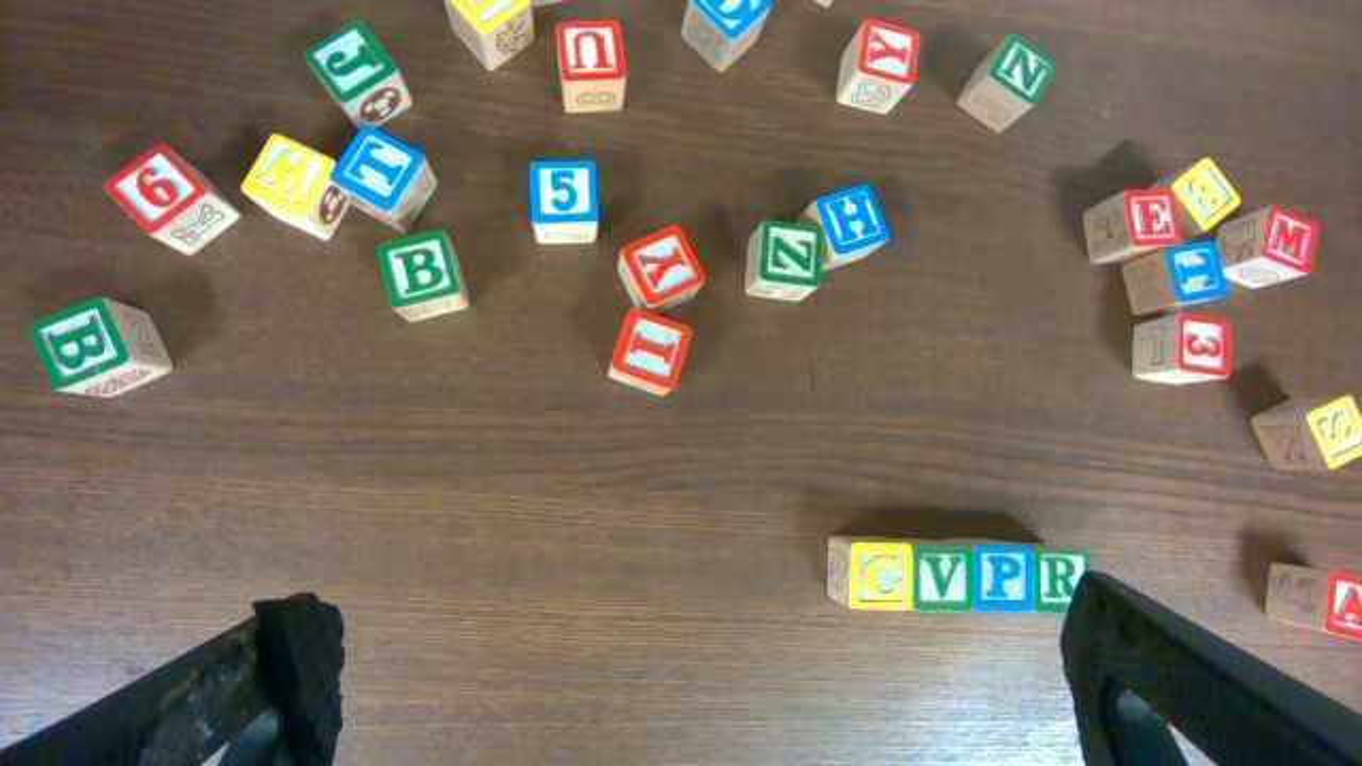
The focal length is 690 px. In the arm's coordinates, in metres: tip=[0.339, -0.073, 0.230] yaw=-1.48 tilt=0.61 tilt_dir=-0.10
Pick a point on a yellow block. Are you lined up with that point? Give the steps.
Yellow block: pixel (882, 560)
Where the gripper would land, going straight down: (611, 526)
Gap right in the image: about 0.122 m
Gap up in the image: about -0.014 m
Image right, in the arm's axes = (cos(yaw), sin(yaw)) = (cos(-1.48), sin(-1.48)) = (0.091, -0.996)
Image up, in the arm's axes = (-sin(yaw), cos(yaw)) = (0.996, 0.091)
Move = gap right * image right + gap up * image up = 0.122 * (0.091, -0.996) + (-0.014) * (0.996, 0.091) = (-0.003, -0.123) m
Target = tip + move = (0.339, -0.073) + (-0.003, -0.123) = (0.336, -0.196) m
Length of the move = sqrt((-0.003)^2 + (-0.123)^2) = 0.123 m
Lined up (within 0.02 m)? 0.123 >= 0.02, so no
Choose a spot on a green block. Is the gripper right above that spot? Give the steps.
Green block: pixel (943, 575)
Where the gripper would land, going straight down: (611, 526)
Gap right in the image: about 0.153 m
Gap up in the image: about -0.021 m
Image right, in the arm's axes = (cos(yaw), sin(yaw)) = (cos(-1.48), sin(-1.48)) = (0.091, -0.996)
Image up, in the arm's axes = (-sin(yaw), cos(yaw)) = (0.996, 0.091)
Move = gap right * image right + gap up * image up = 0.153 * (0.091, -0.996) + (-0.021) * (0.996, 0.091) = (-0.007, -0.154) m
Target = tip + move = (0.339, -0.073) + (-0.007, -0.154) = (0.332, -0.227) m
Length of the move = sqrt((-0.007)^2 + (-0.154)^2) = 0.154 m
Lined up (within 0.02 m)? 0.154 >= 0.02, so no
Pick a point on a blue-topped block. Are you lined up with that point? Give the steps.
Blue-topped block: pixel (1005, 586)
Where the gripper would land, going straight down: (611, 526)
Gap right in the image: about 0.183 m
Gap up in the image: about -0.027 m
Image right, in the arm's axes = (cos(yaw), sin(yaw)) = (cos(-1.48), sin(-1.48)) = (0.091, -0.996)
Image up, in the arm's axes = (-sin(yaw), cos(yaw)) = (0.996, 0.091)
Move = gap right * image right + gap up * image up = 0.183 * (0.091, -0.996) + (-0.027) * (0.996, 0.091) = (-0.010, -0.185) m
Target = tip + move = (0.339, -0.073) + (-0.010, -0.185) = (0.329, -0.258) m
Length of the move = sqrt((-0.010)^2 + (-0.185)^2) = 0.185 m
Lined up (within 0.02 m)? 0.185 >= 0.02, so no
